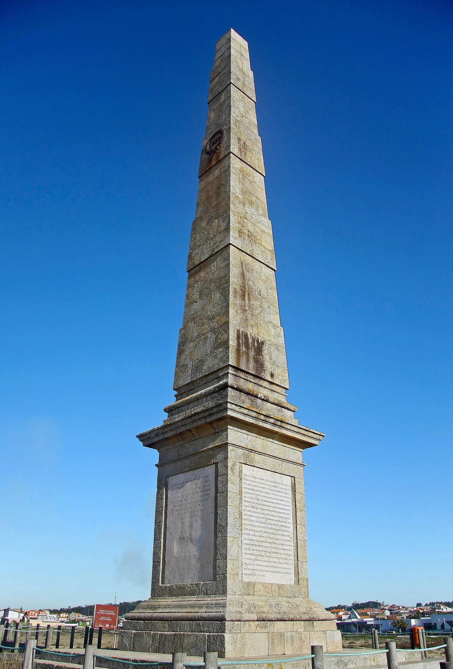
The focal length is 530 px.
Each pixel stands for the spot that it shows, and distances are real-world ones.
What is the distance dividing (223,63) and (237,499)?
1004cm

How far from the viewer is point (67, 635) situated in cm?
2461

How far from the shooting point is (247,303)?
9016mm

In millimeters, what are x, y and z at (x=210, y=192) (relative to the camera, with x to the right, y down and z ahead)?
(-321, -2842, 10516)

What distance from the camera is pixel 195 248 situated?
10.2 metres

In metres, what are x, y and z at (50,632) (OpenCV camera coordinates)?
(-4.33, 7.35, 12.96)

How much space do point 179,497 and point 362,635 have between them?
56.5ft

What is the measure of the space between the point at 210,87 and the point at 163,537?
10.0 metres

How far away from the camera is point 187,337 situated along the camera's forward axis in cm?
939

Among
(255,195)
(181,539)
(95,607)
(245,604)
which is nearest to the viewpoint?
(245,604)

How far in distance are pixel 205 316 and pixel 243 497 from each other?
3.25m

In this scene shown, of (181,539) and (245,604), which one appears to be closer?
(245,604)

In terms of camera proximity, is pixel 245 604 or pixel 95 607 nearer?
pixel 245 604

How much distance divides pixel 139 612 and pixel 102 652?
76 centimetres

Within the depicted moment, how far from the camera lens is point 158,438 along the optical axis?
8430mm

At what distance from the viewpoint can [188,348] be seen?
364 inches

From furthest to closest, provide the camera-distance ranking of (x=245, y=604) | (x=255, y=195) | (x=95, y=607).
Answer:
(x=95, y=607)
(x=255, y=195)
(x=245, y=604)

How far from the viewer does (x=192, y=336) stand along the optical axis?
9273 mm

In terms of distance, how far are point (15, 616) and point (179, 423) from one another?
1672 inches

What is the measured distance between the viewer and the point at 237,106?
11.3m

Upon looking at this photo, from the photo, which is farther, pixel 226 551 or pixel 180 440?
pixel 180 440

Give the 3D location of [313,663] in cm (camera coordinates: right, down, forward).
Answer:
(78, 295, 471)

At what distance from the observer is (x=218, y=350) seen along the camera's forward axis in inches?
332
